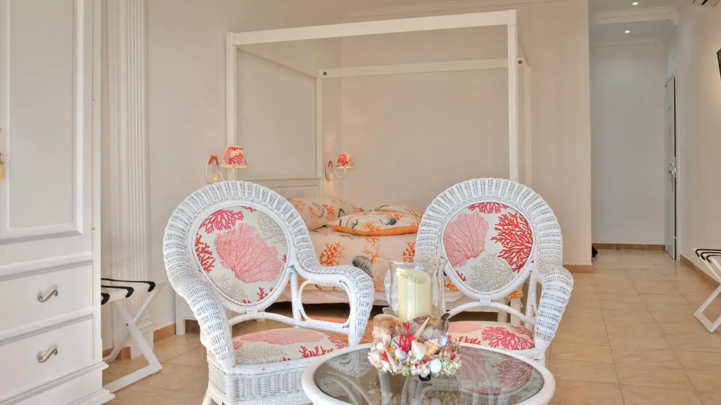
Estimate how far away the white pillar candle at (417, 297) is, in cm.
153.2
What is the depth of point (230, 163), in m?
4.04
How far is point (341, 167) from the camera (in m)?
5.99
